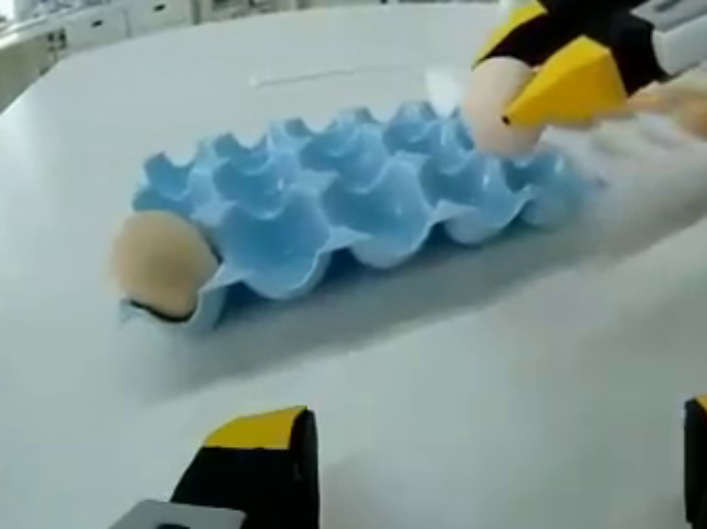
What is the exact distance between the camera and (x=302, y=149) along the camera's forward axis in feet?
0.74

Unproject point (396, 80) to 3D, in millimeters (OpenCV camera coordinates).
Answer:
(39, -191, 433)

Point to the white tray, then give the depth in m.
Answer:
(695, 168), 0.207 m

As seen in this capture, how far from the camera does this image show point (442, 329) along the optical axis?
0.17 meters

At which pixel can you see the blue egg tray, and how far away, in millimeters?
(354, 197), 199 millimeters

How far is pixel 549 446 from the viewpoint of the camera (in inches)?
5.02

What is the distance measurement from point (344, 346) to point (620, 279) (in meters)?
0.13

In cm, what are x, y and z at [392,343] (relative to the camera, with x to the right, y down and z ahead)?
(1.4, 3.1, 17.1)

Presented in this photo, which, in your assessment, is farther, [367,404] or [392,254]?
[392,254]

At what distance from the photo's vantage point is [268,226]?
0.629 ft

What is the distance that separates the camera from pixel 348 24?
0.73 meters

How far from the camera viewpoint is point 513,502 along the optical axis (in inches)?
4.54

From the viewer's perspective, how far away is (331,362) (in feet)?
0.55

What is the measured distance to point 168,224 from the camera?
163 millimetres

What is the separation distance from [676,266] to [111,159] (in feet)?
1.35

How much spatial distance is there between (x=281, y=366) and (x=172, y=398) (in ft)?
0.15

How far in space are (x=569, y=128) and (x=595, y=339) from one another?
5.97 inches

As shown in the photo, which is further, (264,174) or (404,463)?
(264,174)

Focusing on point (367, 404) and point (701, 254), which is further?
point (701, 254)
